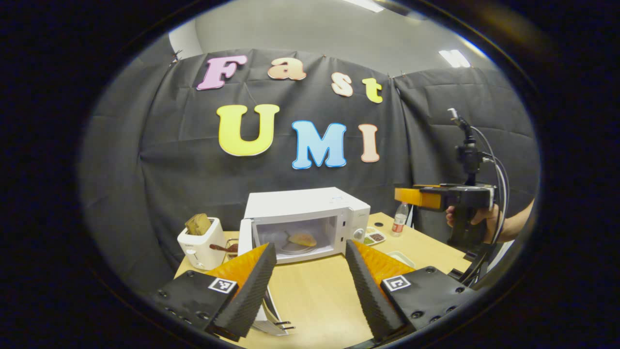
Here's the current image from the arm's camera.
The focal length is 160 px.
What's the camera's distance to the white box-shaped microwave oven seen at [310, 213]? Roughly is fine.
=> 0.47 m
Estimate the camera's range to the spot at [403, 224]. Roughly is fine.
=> 0.68 m
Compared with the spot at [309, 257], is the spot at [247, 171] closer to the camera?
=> nope
